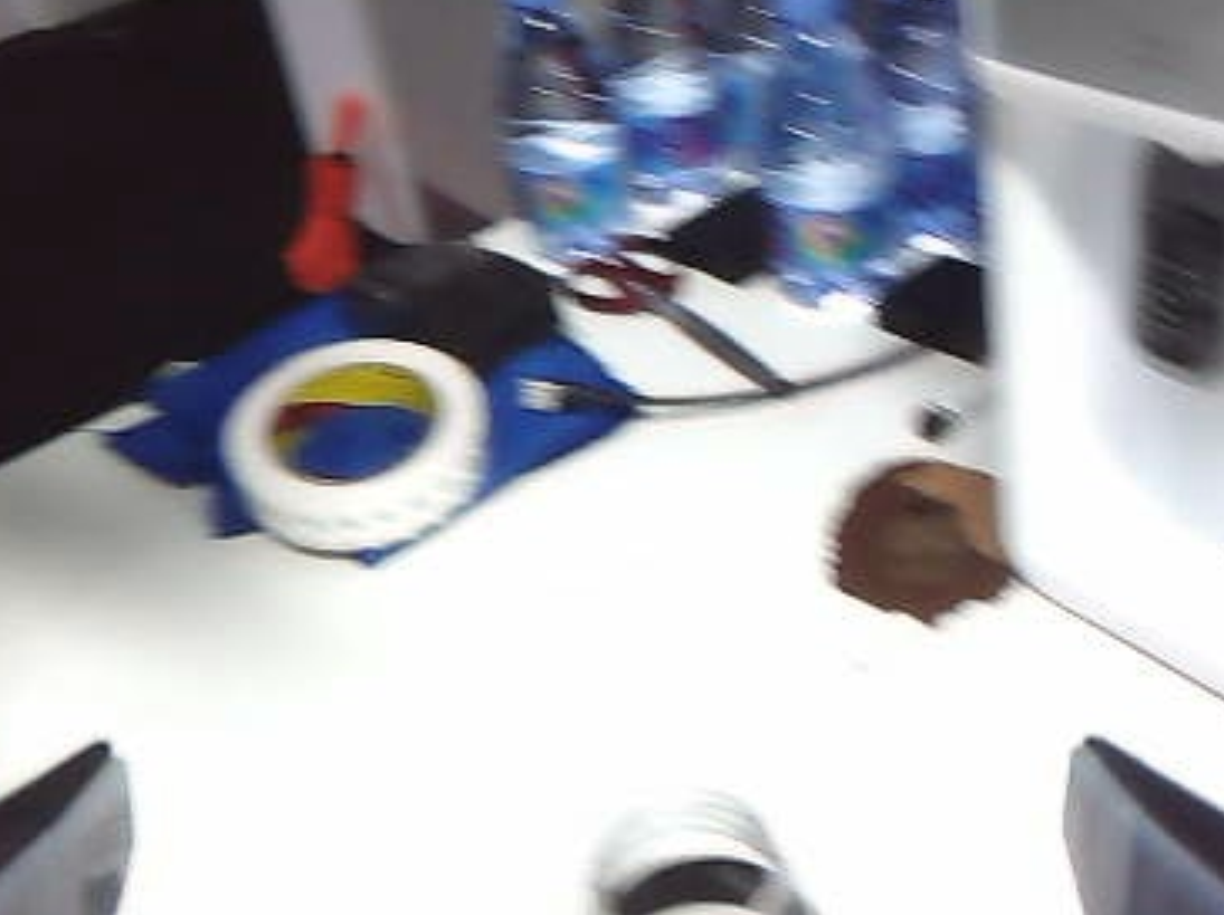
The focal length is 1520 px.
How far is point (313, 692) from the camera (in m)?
0.63
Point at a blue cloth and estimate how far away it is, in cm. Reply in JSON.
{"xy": [357, 440], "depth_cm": 72.0}
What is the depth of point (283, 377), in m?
0.75
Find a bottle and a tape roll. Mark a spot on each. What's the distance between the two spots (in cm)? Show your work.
Bottle: at (565, 139), depth ≈ 88.2 cm
Tape roll: at (387, 507), depth ≈ 67.4 cm
Gap across the image ≈ 21.1 cm
Depth gap = 88.2 - 67.4 = 20.8 cm
Straight-line distance = √(gap across the image² + depth gap²) = √(21.1² + 20.8²) = 29.6 cm
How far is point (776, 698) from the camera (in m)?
0.58
